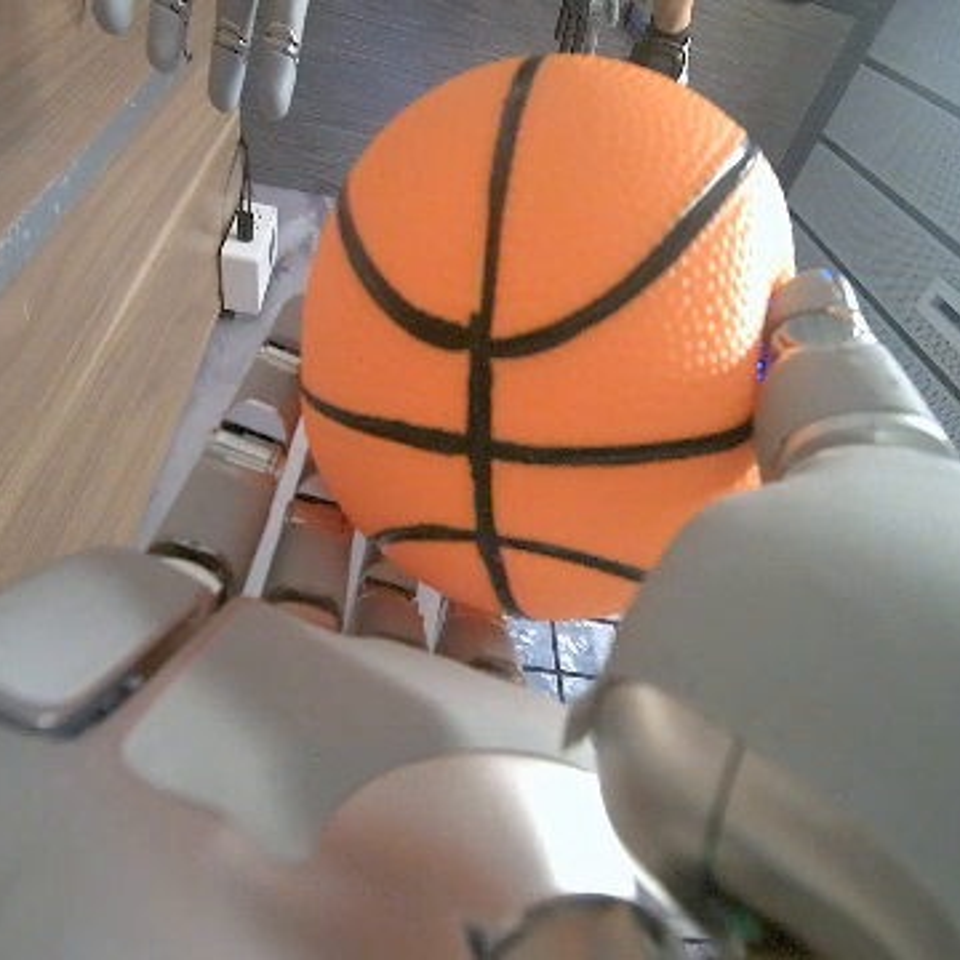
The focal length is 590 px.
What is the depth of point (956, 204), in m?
1.360
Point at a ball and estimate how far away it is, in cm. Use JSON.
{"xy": [550, 265], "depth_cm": 8.8}
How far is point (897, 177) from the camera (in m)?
1.529
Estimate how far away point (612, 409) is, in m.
0.090
